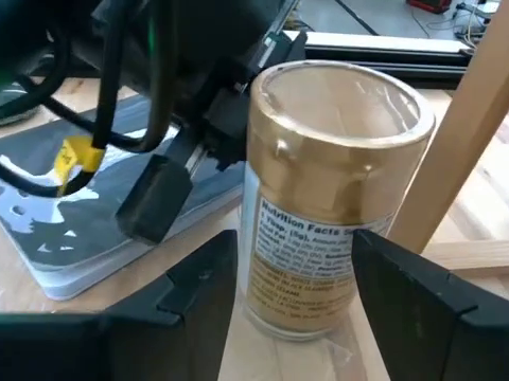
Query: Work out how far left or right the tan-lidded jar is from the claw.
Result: 8 mm right
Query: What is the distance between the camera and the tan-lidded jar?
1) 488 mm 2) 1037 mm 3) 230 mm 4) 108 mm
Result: 4
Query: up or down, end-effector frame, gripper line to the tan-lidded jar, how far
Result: 14 mm up
